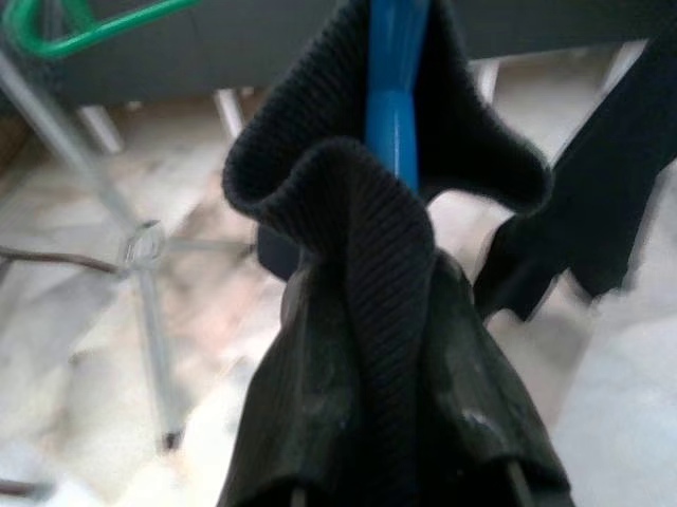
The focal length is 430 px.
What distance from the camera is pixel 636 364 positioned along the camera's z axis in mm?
776

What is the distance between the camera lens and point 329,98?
7.5 centimetres

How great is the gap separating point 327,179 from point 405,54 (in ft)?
0.088

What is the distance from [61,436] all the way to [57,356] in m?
0.179

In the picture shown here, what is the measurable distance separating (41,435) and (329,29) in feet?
3.311

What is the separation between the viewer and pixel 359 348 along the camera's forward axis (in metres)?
0.060

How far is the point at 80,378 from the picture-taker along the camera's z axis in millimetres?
864

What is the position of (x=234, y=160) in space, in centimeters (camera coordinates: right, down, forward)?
(-2.0, -1.7, 7.5)

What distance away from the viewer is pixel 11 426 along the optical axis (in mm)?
824

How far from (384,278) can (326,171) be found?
0.020m

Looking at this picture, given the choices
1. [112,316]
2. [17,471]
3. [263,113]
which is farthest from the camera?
[112,316]

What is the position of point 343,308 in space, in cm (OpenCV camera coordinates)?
(0.0, 0.8, 6.5)

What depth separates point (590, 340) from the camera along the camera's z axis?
81.0cm

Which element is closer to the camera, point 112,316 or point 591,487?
point 591,487

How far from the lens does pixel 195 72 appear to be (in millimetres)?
1027

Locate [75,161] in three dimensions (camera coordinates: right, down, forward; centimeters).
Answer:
(-34.8, -12.3, 54.3)

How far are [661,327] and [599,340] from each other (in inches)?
4.81

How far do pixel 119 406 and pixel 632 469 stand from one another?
90.6 cm

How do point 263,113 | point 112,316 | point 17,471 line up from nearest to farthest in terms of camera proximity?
point 263,113 → point 17,471 → point 112,316

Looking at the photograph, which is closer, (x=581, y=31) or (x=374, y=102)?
(x=374, y=102)

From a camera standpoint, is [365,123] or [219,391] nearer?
[365,123]

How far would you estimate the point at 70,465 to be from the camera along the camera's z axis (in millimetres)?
768

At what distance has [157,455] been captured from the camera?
2.486 feet
